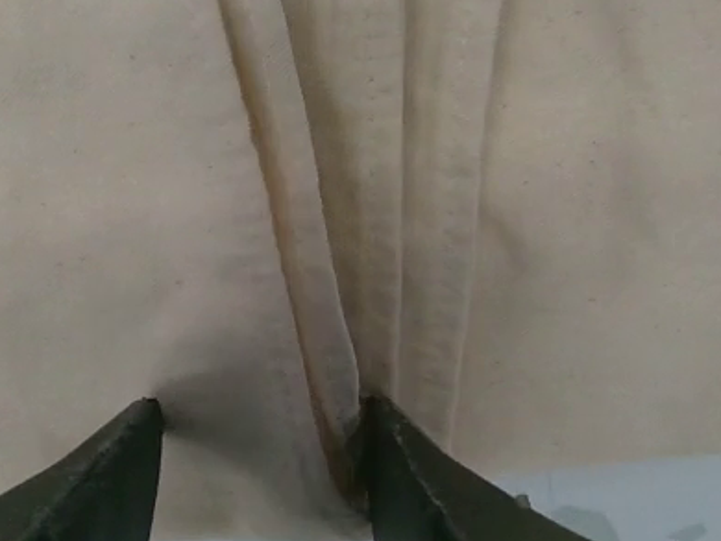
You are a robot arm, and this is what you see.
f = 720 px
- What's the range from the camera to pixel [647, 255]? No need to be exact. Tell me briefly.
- It's 14 centimeters away.
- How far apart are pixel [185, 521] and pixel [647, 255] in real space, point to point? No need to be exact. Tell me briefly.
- That's roughly 12 centimeters.
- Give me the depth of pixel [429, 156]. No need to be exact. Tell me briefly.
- Close to 13 centimeters.
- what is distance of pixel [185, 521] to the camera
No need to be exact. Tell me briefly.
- About 16 centimeters.
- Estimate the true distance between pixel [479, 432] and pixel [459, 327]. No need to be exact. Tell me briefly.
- Roughly 3 centimeters.
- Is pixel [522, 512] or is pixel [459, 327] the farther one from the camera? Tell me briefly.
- Pixel [459, 327] is the more distant one.
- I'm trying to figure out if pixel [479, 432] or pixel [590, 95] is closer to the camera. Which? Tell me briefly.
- Looks like pixel [590, 95].
